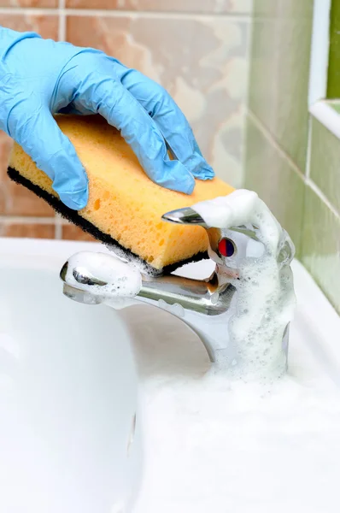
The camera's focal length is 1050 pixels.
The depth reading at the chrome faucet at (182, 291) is 626mm.
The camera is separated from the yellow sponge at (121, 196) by 649mm.
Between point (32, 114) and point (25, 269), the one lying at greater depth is point (25, 269).
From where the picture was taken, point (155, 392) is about 627mm away.
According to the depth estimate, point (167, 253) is 632mm from the camera.
